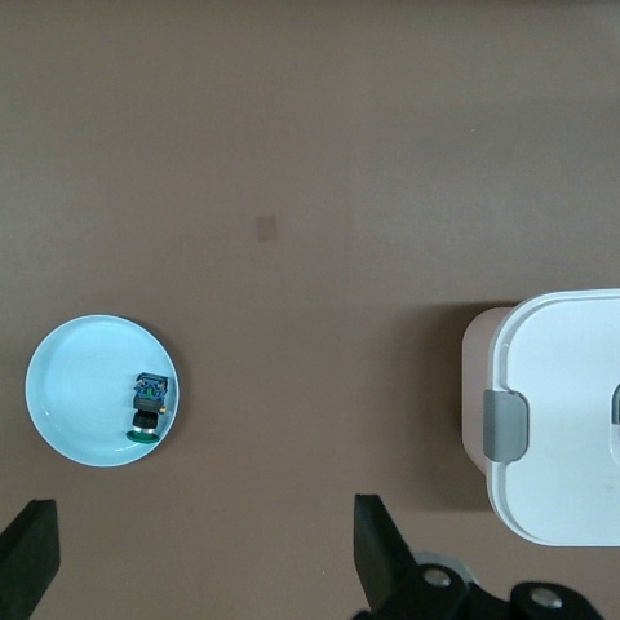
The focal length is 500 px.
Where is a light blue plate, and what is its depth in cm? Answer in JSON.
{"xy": [85, 367], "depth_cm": 61.0}
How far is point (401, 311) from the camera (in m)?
0.59
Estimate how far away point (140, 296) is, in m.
0.60
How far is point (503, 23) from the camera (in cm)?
56.3
